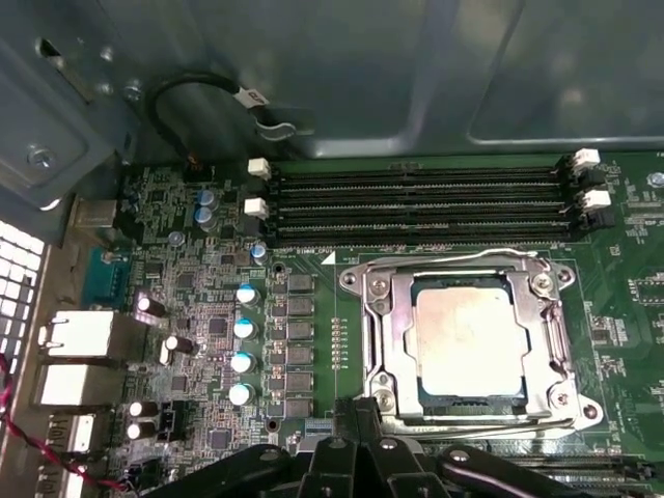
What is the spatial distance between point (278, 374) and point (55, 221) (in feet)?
0.359

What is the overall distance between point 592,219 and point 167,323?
19.0 cm

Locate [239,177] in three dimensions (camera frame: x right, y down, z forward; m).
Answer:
(-0.046, -0.038, 0.206)

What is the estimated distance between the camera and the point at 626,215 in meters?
0.190

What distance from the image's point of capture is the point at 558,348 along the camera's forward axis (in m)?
0.166

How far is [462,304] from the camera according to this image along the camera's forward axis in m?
0.172

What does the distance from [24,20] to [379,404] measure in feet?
0.560

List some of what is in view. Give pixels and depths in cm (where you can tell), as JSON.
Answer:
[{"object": "black cable", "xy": [195, 79]}, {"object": "metal-framed socket", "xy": [469, 342], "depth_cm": 16.7}, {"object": "grey case wall", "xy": [312, 73], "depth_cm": 15.9}]

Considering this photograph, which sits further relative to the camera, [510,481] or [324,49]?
[324,49]

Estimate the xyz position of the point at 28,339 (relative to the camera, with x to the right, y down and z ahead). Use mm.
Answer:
(-110, 31, 148)

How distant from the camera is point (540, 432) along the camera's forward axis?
0.160 m

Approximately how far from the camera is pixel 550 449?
15.8cm

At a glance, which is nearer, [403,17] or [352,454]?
[352,454]

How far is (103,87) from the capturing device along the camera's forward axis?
14.8cm

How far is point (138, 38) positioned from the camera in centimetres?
14.0

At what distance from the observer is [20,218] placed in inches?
5.74

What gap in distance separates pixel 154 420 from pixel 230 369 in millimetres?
35

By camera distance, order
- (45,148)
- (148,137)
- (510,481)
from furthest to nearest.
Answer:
1. (148,137)
2. (45,148)
3. (510,481)
